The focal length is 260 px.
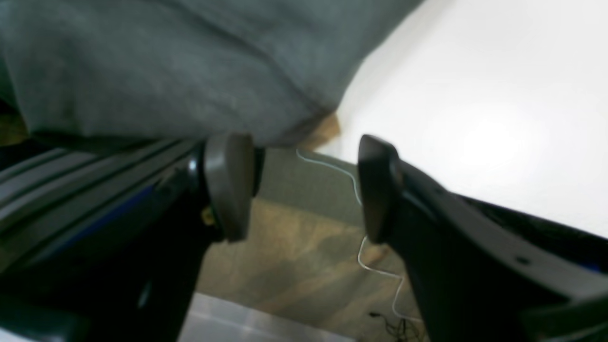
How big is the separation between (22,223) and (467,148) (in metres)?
0.295

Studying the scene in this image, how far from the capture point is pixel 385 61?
0.113 m

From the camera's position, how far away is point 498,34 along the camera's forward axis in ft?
0.346

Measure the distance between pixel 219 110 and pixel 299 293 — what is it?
1.157 metres

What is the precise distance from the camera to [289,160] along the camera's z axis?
906mm

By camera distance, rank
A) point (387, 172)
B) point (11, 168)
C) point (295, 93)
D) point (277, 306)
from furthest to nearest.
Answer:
point (277, 306) > point (11, 168) > point (295, 93) > point (387, 172)

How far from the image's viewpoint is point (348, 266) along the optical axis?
1.057 meters

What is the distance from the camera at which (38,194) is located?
0.198m

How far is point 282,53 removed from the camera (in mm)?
111

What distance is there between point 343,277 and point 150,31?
1112mm

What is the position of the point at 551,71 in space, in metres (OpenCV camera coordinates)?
(0.104, -0.042, 0.109)

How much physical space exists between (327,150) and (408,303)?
121.0cm

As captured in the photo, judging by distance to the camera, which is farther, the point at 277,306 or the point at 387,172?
the point at 277,306

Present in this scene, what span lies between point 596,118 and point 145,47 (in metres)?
0.205

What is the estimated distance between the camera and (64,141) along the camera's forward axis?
14.1 centimetres

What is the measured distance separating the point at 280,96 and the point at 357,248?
3.247ft

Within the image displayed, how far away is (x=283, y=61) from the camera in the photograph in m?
0.111

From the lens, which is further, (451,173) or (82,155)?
(82,155)

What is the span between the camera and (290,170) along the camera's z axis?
919 mm

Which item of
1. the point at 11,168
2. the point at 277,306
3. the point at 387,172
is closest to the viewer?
the point at 387,172

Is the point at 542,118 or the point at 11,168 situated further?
the point at 11,168

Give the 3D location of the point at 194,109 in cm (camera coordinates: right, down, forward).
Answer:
(-5.3, -3.0, 12.5)

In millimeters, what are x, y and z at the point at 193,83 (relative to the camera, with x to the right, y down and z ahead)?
(-52, -41, 121)
